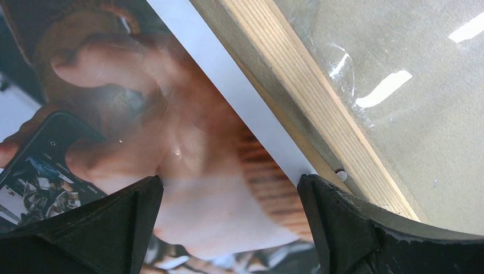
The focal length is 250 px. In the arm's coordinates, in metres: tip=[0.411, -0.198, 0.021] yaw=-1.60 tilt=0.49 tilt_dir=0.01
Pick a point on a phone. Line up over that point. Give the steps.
Phone: pixel (43, 190)
Going straight down, the gripper lands at: (233, 175)
Error right in the image: about -0.124 m
Error up in the image: about -0.013 m
Image right, in the arm's axes = (cos(yaw), sin(yaw)) = (cos(-1.60), sin(-1.60)) = (-0.029, -1.000)
Image up, in the arm's axes = (-sin(yaw), cos(yaw)) = (1.000, -0.029)
Move = error right * image right + error up * image up = -0.124 * (-0.029, -1.000) + (-0.013) * (1.000, -0.029) = (-0.009, 0.124) m
New position = tip + move = (0.411, -0.198) + (-0.009, 0.124) = (0.402, -0.074) m
Length of the move = sqrt((-0.009)^2 + 0.124^2) = 0.124 m
Lined up before moving (within 0.02 m)? 0.124 >= 0.02, so no
